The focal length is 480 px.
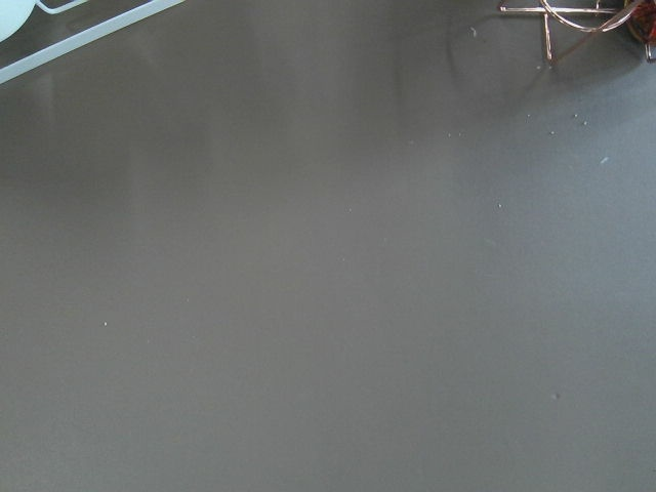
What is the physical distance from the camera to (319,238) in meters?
0.372

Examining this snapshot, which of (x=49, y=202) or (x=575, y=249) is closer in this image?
(x=49, y=202)

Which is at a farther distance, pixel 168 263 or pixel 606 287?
pixel 606 287

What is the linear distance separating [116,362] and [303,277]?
15.3 centimetres

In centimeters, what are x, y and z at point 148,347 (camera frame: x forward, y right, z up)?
(35.8, -13.5, -7.5)

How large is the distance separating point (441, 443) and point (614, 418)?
148 mm

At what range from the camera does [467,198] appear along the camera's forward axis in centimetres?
38.4

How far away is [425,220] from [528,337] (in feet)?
0.415

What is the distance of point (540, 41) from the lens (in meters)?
0.393

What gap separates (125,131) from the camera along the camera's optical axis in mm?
360

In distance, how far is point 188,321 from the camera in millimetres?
361

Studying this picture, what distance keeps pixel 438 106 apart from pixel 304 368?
0.234 metres

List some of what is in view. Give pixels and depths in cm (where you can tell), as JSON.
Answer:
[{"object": "pale strip", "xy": [91, 36], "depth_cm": 35.7}, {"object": "copper wire rack", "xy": [561, 11]}]

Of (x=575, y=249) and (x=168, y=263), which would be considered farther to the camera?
(x=575, y=249)

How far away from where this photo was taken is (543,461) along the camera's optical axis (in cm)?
38.5

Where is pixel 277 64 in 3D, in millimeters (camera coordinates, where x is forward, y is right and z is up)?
(372, -40, 144)

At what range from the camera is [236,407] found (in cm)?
36.3

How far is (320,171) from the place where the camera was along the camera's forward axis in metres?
0.373
